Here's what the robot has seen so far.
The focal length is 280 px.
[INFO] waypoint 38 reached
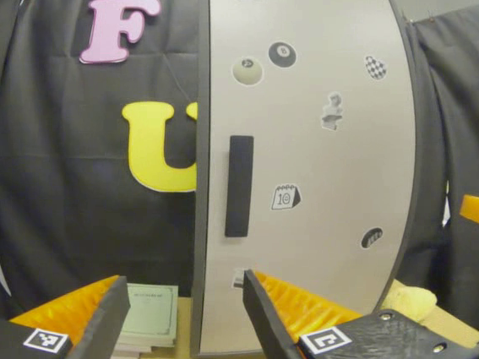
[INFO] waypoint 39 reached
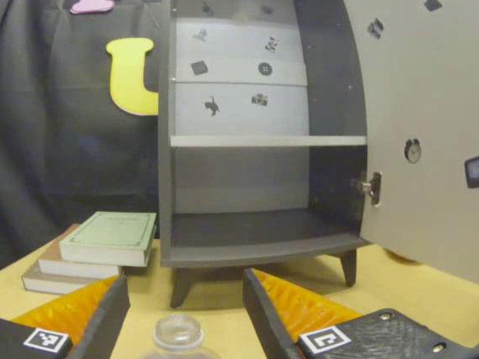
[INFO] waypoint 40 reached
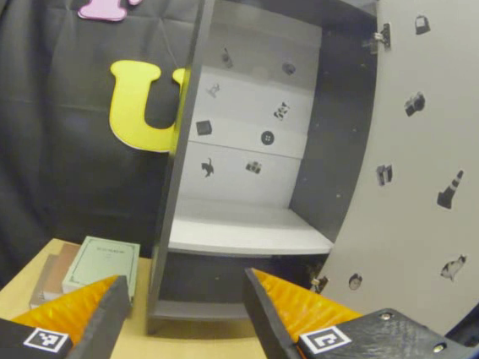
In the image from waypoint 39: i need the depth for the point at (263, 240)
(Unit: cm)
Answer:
50.5 centimetres
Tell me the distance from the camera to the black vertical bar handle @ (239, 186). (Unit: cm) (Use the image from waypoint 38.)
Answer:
37.2 centimetres
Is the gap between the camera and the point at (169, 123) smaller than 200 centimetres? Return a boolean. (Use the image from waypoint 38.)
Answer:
true
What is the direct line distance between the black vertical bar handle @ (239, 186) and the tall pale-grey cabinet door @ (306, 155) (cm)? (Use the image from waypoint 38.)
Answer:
11.3 centimetres
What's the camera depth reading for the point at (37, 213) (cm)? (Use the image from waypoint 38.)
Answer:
74.9 centimetres
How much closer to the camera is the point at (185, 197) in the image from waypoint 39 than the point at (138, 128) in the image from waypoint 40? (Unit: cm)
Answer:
14.2 centimetres
